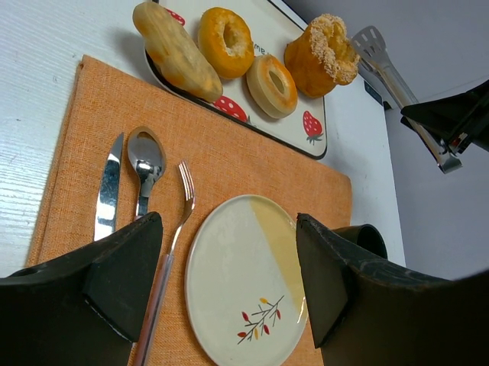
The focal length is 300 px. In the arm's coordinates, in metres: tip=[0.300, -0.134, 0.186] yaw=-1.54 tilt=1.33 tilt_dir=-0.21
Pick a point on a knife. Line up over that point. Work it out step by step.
Knife: pixel (105, 215)
Spot straight below the gripper: (105, 250)
Gap right in the picture: about -0.004 m
Gap up in the picture: about 0.030 m
Picture right, in the arm's axes = (cos(yaw), sin(yaw)) = (cos(-1.54), sin(-1.54)) = (0.031, -1.000)
Picture up, in the arm's axes = (-sin(yaw), cos(yaw)) = (1.000, 0.031)
Move = gap right * picture right + gap up * picture up = -0.004 * (0.031, -1.000) + 0.030 * (1.000, 0.031) = (0.030, 0.005) m
New position = tip + move = (0.300, -0.134) + (0.030, 0.005) = (0.330, -0.129) m
Distance to move = sqrt(0.030^2 + 0.005^2) = 0.030 m
Lined up to begin with (within 0.02 m)? 0.030 >= 0.02, so no
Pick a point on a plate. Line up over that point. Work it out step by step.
Plate: pixel (243, 280)
Spot straight below the gripper: (105, 250)
Gap right in the picture: about 0.163 m
Gap up in the picture: about -0.019 m
Picture right, in the arm's axes = (cos(yaw), sin(yaw)) = (cos(-1.54), sin(-1.54)) = (0.031, -1.000)
Picture up, in the arm's axes = (-sin(yaw), cos(yaw)) = (1.000, 0.031)
Move = gap right * picture right + gap up * picture up = 0.163 * (0.031, -1.000) + (-0.019) * (1.000, 0.031) = (-0.014, -0.164) m
New position = tip + move = (0.300, -0.134) + (-0.014, -0.164) = (0.286, -0.298) m
Distance to move = sqrt((-0.014)^2 + (-0.164)^2) = 0.165 m
Lined up to begin with (within 0.02 m)? 0.165 >= 0.02, so no
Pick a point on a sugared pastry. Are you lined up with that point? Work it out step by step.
Sugared pastry: pixel (322, 59)
Spot straight below the gripper: (105, 250)
Gap right in the picture: about 0.261 m
Gap up in the picture: about 0.319 m
Picture right, in the arm's axes = (cos(yaw), sin(yaw)) = (cos(-1.54), sin(-1.54)) = (0.031, -1.000)
Picture up, in the arm's axes = (-sin(yaw), cos(yaw)) = (1.000, 0.031)
Move = gap right * picture right + gap up * picture up = 0.261 * (0.031, -1.000) + 0.319 * (1.000, 0.031) = (0.327, -0.251) m
New position = tip + move = (0.300, -0.134) + (0.327, -0.251) = (0.627, -0.385) m
Distance to move = sqrt(0.327^2 + (-0.251)^2) = 0.412 m
Lined up (within 0.02 m)? 0.412 >= 0.02, so no
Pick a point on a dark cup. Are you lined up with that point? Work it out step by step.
Dark cup: pixel (364, 235)
Spot straight below the gripper: (105, 250)
Gap right in the picture: about 0.342 m
Gap up in the picture: about 0.047 m
Picture right, in the arm's axes = (cos(yaw), sin(yaw)) = (cos(-1.54), sin(-1.54)) = (0.031, -1.000)
Picture up, in the arm's axes = (-sin(yaw), cos(yaw)) = (1.000, 0.031)
Move = gap right * picture right + gap up * picture up = 0.342 * (0.031, -1.000) + 0.047 * (1.000, 0.031) = (0.058, -0.341) m
New position = tip + move = (0.300, -0.134) + (0.058, -0.341) = (0.358, -0.475) m
Distance to move = sqrt(0.058^2 + (-0.341)^2) = 0.346 m
Lined up (within 0.02 m)? 0.346 >= 0.02, so no
